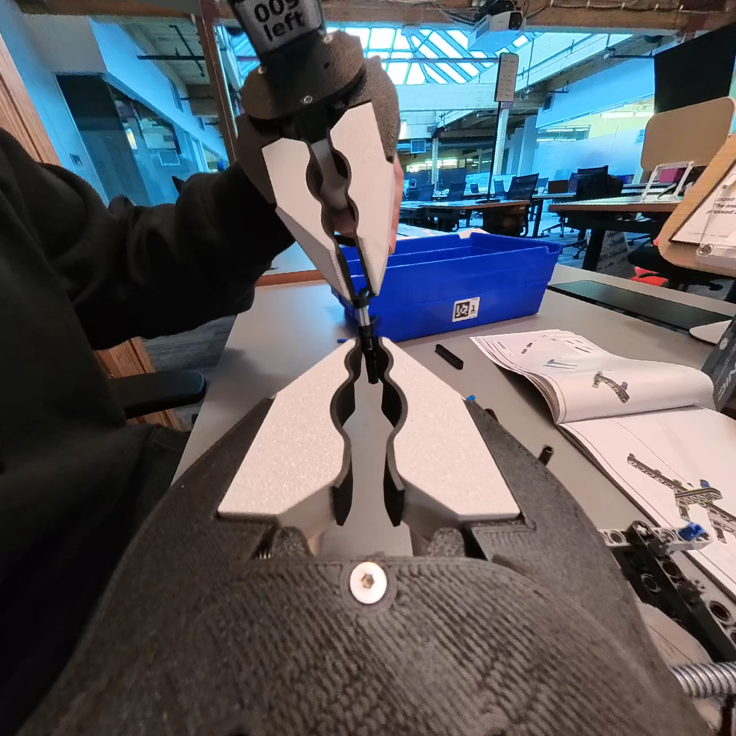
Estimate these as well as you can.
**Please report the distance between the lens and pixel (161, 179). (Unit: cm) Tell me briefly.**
About 481 cm from the camera.

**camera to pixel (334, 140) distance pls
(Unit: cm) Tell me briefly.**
About 16 cm.

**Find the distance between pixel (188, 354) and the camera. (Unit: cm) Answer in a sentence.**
It's about 201 cm away.

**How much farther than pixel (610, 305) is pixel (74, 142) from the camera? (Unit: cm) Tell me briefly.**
About 311 cm further away.

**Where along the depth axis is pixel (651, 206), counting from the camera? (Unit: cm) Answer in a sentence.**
It's roughly 147 cm from the lens.

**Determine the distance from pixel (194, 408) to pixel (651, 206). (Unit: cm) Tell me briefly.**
approx 232 cm

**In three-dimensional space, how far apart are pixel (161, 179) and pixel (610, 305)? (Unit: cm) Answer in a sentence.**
That's roughly 630 cm.

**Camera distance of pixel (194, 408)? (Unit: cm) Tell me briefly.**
Roughly 137 cm from the viewpoint.

